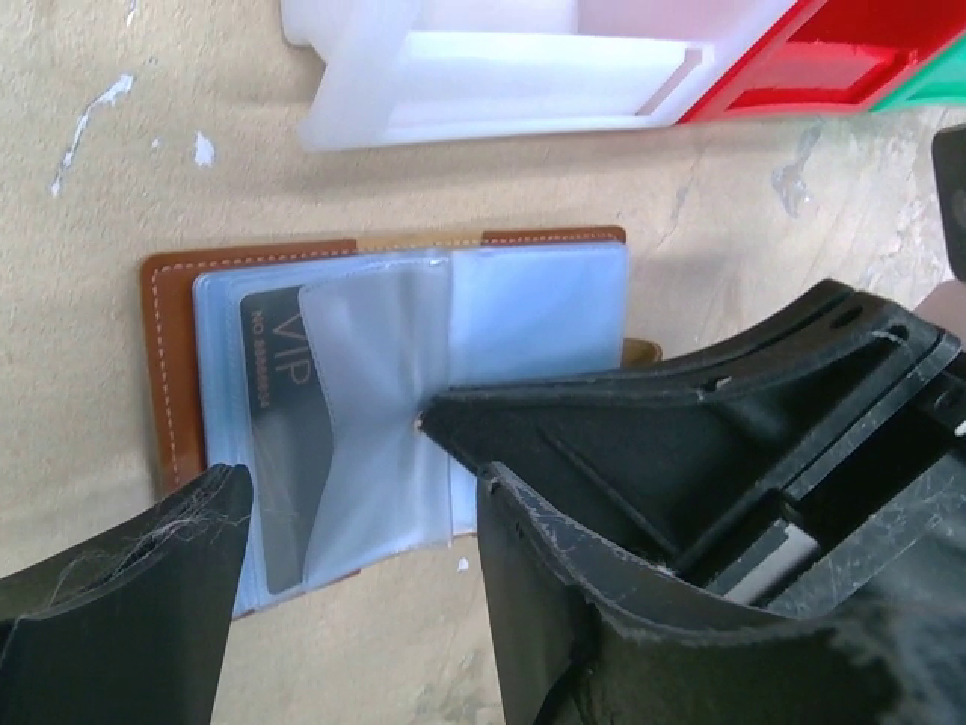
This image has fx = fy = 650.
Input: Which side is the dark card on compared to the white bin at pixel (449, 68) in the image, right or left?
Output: left
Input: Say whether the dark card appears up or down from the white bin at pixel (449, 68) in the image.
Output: down
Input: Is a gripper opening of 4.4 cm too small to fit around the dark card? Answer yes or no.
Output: No.
